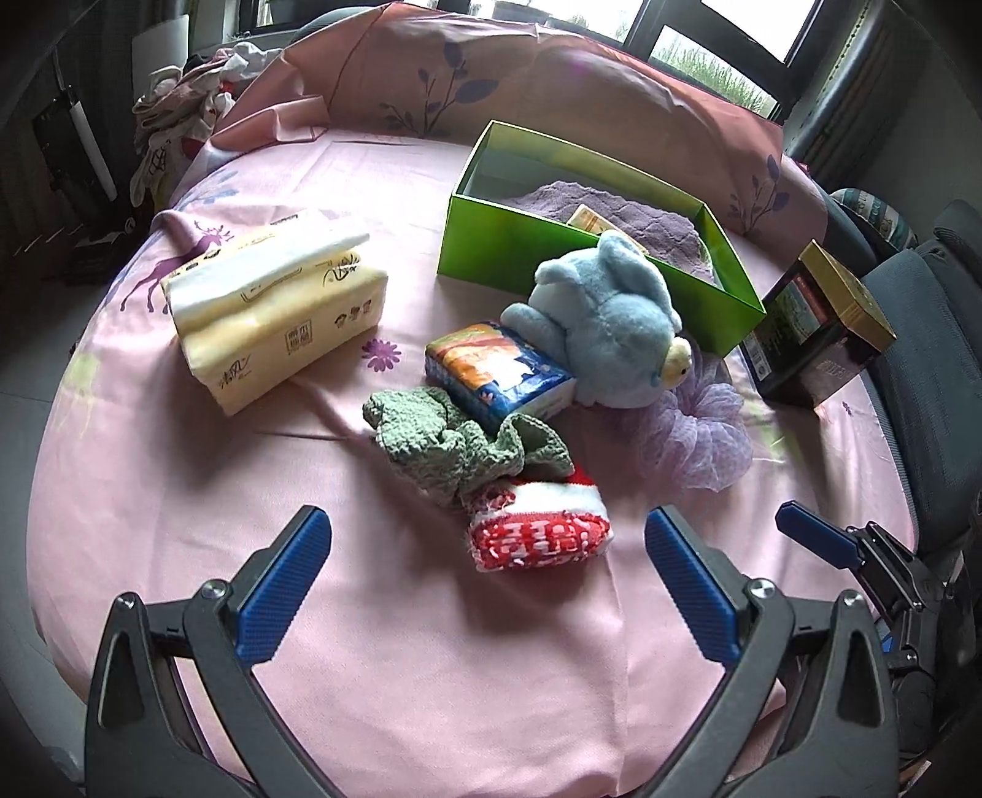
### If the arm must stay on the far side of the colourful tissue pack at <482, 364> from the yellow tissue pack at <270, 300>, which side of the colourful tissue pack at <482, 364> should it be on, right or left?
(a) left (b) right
b

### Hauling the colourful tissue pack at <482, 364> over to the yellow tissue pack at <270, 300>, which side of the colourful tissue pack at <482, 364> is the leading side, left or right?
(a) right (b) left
b

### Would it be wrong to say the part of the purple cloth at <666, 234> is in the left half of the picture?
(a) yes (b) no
a

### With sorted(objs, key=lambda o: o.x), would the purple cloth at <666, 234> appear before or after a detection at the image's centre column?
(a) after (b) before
a

